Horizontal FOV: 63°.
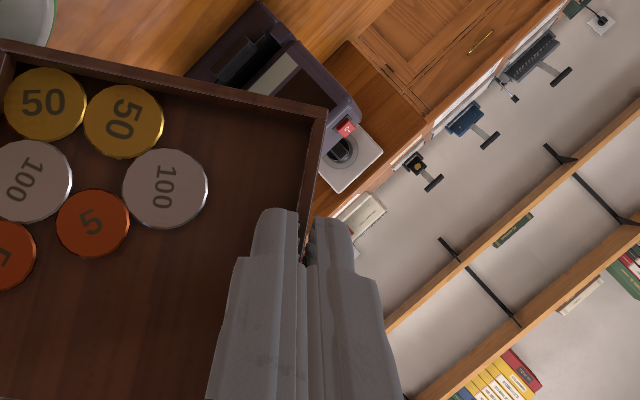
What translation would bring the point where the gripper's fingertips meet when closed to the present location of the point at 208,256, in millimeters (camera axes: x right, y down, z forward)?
(-27, 1, 6)

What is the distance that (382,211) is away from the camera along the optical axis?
211.8 centimetres

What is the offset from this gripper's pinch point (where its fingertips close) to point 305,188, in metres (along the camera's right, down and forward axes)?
(0.002, -0.020, 0.005)

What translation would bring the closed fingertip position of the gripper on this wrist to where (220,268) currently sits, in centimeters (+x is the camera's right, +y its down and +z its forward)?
(-2.3, 0.5, 0.6)

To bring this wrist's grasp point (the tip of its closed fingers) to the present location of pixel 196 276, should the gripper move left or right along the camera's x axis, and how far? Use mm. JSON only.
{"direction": "left", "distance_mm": 30}

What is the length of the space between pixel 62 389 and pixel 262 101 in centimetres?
10.1

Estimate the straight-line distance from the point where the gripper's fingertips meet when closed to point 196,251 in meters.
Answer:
0.031

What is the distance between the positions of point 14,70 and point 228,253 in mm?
85

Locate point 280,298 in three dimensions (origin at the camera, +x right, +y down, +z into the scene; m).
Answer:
(-0.008, 0.020, 0.106)

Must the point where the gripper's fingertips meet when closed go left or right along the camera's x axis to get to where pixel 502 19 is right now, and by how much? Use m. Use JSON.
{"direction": "right", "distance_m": 0.606}

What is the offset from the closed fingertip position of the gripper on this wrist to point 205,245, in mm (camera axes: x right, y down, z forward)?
(-28, -2, 6)

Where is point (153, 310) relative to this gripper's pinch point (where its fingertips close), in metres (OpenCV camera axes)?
(-0.042, 0.017, 0.001)

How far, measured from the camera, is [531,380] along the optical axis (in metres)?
2.151

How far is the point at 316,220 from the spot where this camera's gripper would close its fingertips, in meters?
0.015

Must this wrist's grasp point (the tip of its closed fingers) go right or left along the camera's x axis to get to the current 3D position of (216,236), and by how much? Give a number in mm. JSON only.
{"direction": "left", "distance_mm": 25}

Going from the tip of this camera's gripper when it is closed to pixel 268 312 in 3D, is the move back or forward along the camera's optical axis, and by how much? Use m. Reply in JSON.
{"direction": "back", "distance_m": 0.052}

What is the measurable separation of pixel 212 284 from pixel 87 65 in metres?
0.075

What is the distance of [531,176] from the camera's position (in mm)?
2339

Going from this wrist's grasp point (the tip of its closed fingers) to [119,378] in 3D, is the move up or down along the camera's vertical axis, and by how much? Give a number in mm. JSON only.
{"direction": "down", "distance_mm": 35}

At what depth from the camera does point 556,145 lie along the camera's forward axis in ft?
7.608
